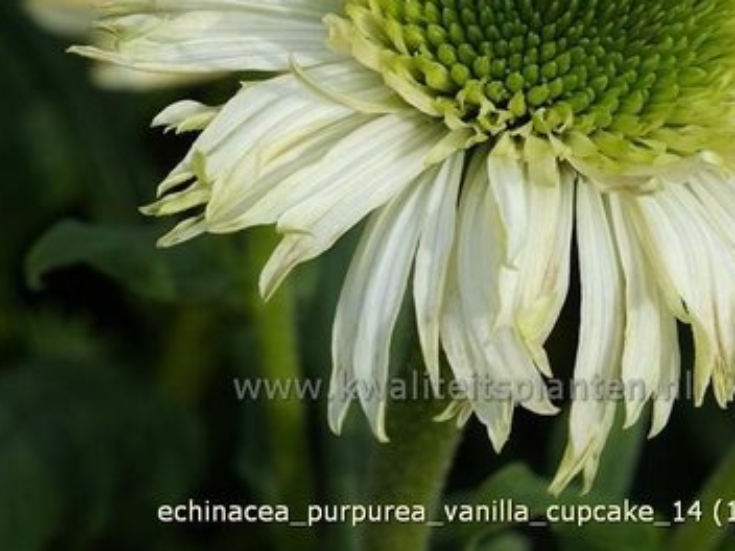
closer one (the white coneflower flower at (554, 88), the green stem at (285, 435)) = The white coneflower flower.
